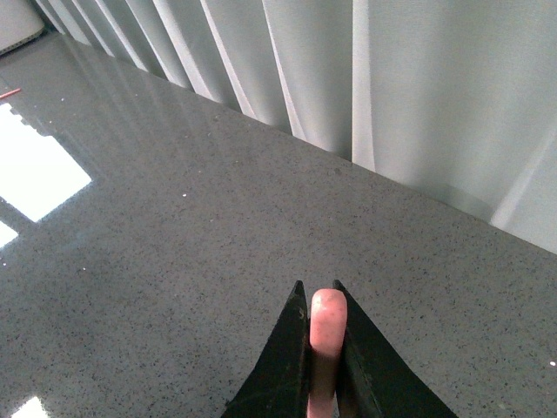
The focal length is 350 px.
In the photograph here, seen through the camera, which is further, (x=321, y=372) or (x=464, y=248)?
(x=464, y=248)

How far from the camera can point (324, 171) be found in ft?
1.723

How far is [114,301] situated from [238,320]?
0.590 ft

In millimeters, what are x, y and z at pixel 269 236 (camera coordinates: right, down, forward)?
(-13, 31, 470)

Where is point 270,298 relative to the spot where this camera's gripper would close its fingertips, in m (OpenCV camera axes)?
(-0.018, 0.078, 0.311)

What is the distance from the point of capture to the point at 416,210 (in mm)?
445

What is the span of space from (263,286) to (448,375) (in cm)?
21.5

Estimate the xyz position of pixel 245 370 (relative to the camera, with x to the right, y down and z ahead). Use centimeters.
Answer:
(-3.5, 16.6, 36.4)

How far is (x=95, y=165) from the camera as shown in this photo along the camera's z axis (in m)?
0.670

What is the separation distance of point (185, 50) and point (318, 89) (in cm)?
30.2

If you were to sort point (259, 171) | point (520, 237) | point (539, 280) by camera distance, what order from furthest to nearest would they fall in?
point (259, 171)
point (520, 237)
point (539, 280)

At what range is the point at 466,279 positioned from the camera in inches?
14.72

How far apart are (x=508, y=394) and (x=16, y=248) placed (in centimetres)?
69.3

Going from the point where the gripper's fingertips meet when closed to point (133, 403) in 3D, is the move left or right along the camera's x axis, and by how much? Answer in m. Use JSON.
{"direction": "left", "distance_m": 0.163}

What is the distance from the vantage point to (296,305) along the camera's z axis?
8.6 centimetres

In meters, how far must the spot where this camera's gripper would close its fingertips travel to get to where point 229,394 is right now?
0.306

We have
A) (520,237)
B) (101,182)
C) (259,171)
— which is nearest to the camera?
(520,237)

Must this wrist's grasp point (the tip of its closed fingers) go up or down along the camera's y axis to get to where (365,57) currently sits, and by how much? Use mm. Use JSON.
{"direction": "up", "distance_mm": 181}

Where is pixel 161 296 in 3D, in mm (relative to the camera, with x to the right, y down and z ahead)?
(-151, 107, 446)

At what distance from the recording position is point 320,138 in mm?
543

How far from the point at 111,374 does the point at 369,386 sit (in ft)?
1.375

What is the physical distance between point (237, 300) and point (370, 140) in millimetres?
265

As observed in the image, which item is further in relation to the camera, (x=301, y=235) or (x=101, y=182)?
(x=101, y=182)

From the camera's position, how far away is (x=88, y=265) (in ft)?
1.669

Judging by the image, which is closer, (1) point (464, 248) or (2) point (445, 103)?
(2) point (445, 103)

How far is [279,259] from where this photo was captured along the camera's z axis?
0.443 meters

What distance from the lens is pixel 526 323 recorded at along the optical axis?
33.4 centimetres
